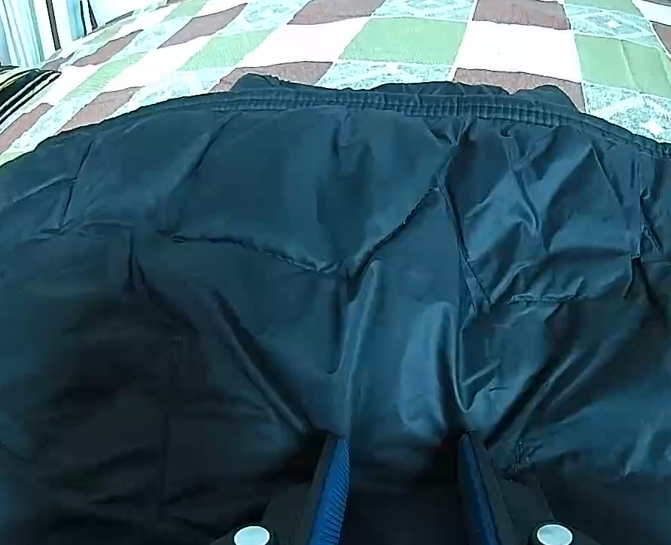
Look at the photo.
From the viewpoint of this photo, the dark navy quilted jacket at (474, 253) is 13.3 centimetres away.
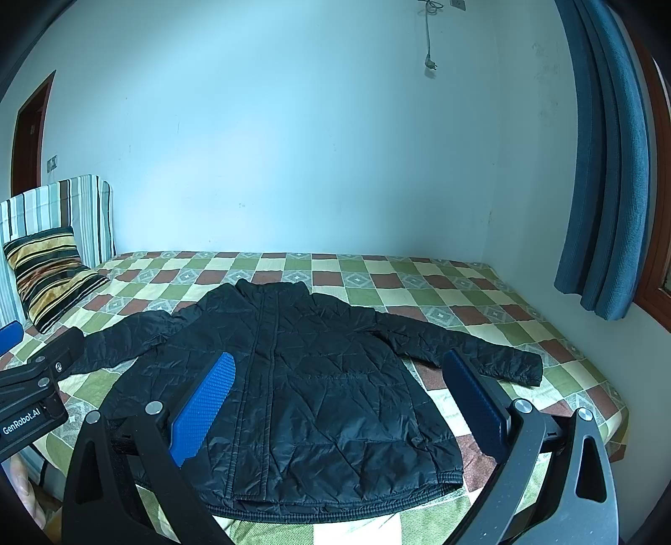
From the viewpoint of this photo, the surface at (206, 333) is 50.8 centimetres away.
